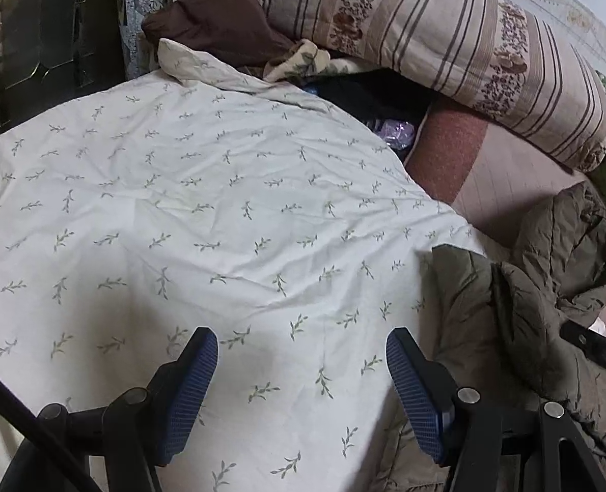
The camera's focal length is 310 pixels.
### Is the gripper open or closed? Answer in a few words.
It is open.

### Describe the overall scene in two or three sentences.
A white sheet with a small green leafy sprig print is spread across a bed-like surface. A striped, patterned cushion and a pinkish one lie at the upper right, with a puffy grey-brown garment below them and dark brown fabric at the top. Two dark gripper fingers with bluish inner pads reach in from the bottom edge.

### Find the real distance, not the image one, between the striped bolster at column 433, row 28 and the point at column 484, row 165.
~0.259m.

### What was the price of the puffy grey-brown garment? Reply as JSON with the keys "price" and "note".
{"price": null, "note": "The price can't be told from the photo."}

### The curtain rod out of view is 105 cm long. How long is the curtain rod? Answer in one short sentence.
The curtain rod is 105 cm long.

